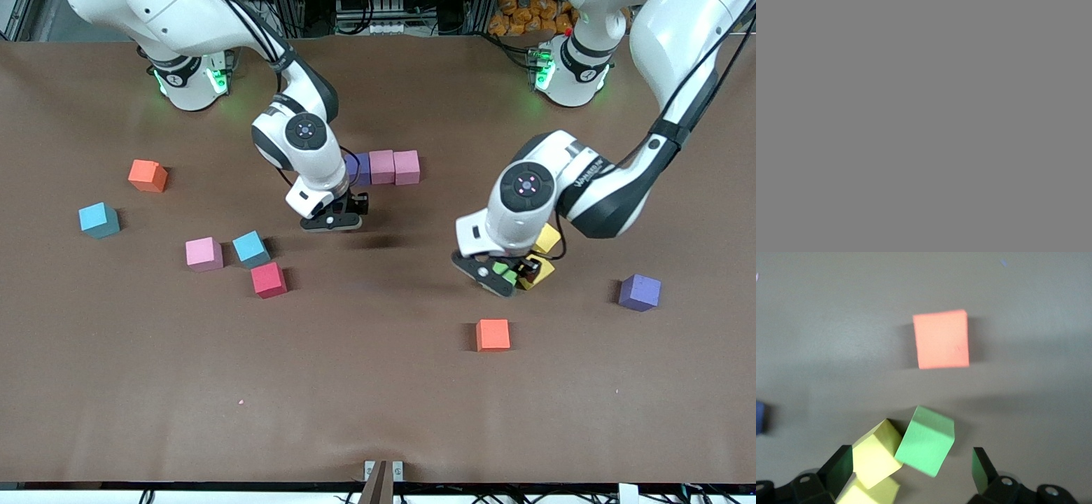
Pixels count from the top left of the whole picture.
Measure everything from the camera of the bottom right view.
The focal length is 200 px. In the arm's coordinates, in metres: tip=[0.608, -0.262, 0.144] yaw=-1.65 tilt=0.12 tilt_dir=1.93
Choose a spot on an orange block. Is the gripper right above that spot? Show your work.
Orange block: pixel (942, 339)
Spot straight below the gripper: (929, 407)
Error right in the picture ≈ 0.021 m
Error up in the picture ≈ 0.098 m
Picture right, in the arm's axes = (cos(yaw), sin(yaw)) = (cos(-1.65), sin(-1.65)) = (-0.079, -0.997)
Picture up, in the arm's axes = (-sin(yaw), cos(yaw)) = (0.997, -0.079)
Move = error right * picture right + error up * picture up = 0.021 * (-0.079, -0.997) + 0.098 * (0.997, -0.079) = (0.096, -0.029) m
New position = tip + move = (0.608, -0.262) + (0.096, -0.029) = (0.704, -0.291) m
Length of the move = sqrt(0.096^2 + (-0.029)^2) = 0.100 m
Lined up (within 0.02 m)? 0.100 >= 0.02, so no
